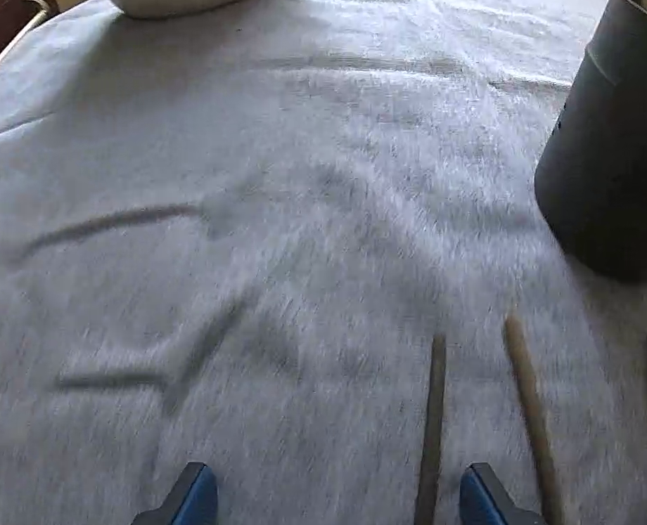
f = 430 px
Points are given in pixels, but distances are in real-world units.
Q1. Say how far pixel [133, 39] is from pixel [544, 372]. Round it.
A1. 33 centimetres

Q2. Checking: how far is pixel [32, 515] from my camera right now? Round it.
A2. 10 centimetres

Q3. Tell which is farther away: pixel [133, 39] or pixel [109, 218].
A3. pixel [133, 39]

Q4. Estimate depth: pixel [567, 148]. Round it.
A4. 14 centimetres

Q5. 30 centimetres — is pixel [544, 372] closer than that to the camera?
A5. yes

